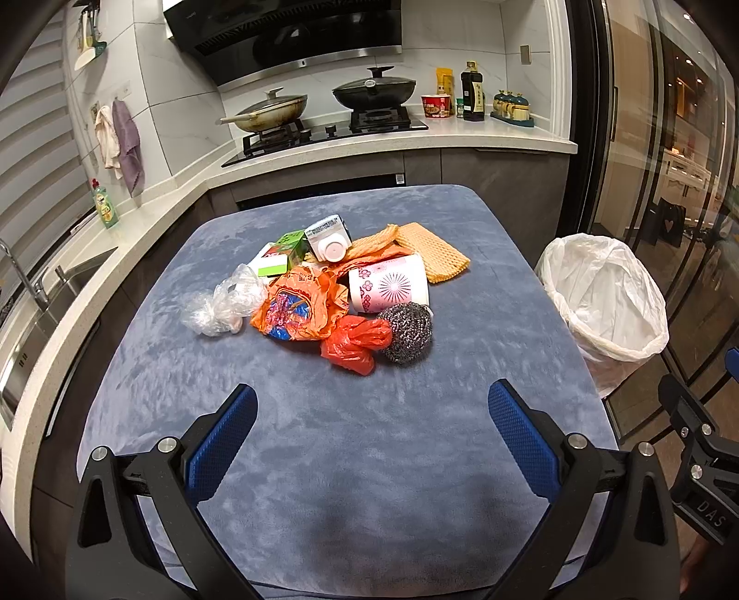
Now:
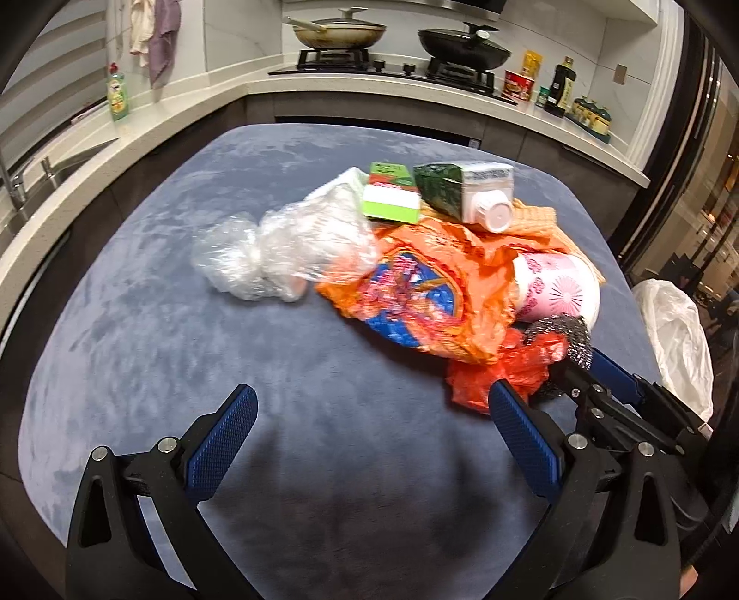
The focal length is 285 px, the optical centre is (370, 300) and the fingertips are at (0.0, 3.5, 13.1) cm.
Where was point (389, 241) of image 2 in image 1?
[275, 287]
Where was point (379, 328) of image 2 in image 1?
[274, 334]
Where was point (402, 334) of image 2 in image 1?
[283, 334]
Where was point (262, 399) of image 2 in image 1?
[222, 385]
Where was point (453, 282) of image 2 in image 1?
[307, 300]
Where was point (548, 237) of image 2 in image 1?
[381, 251]
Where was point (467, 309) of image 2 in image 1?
[311, 312]
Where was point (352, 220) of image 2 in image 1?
[251, 281]
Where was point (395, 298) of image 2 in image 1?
[279, 317]
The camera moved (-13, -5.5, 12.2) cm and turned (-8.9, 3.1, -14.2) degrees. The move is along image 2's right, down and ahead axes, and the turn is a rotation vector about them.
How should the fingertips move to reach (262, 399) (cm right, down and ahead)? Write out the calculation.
Same point in image 1: (222, 385)
Lens distortion: noticeable, but triangulation still works here
With the camera's turn undone = (222, 385) rotated by (8.9, -3.1, 14.2) degrees = (195, 300)
Parallax in y = 300 − 399 = -99 px
Pixels from centre = 300 − 300 = 0 px
Depth = (focal length × move down − pixels from centre × move ahead) ÷ parallax = (285 × (-5.5) − 0 × 12.2) ÷ (-99) = (-1567.5 − 0) ÷ (-99) = -1567.5 ÷ (-99) = 15.8 cm
Right of the camera ≈ -6.7 cm
Down from the camera ≈ 6.1 cm
Offset = (right, down, depth) − fingertips = (-6.7, 6.1, 15.8) − (0.0, 3.5, 13.1) = (-6.7, 2.6, 2.7) cm
If I closed now, would that point be between the fingertips? no
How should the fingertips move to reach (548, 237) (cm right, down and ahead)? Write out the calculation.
Same point in image 1: (381, 251)
Lens distortion: too large to triangulate
Estimated depth ≈ 19.9 cm
Right of the camera ≈ 14.8 cm
Down from the camera ≈ -5.2 cm
Offset = (right, down, depth) − fingertips = (14.8, -5.2, 19.9) − (0.0, 3.5, 13.1) = (14.8, -8.7, 6.8) cm
If I closed now, would that point be between the fingertips? no
